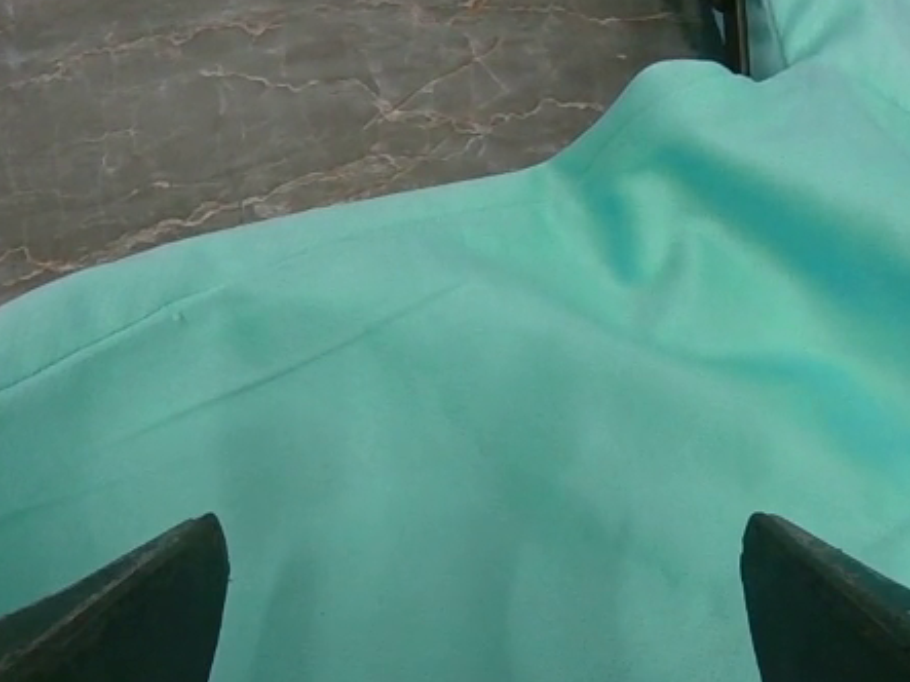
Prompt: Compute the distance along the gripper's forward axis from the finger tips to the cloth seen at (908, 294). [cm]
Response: 6.8 cm

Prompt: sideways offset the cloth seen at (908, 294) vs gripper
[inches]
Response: 3.7 in to the right

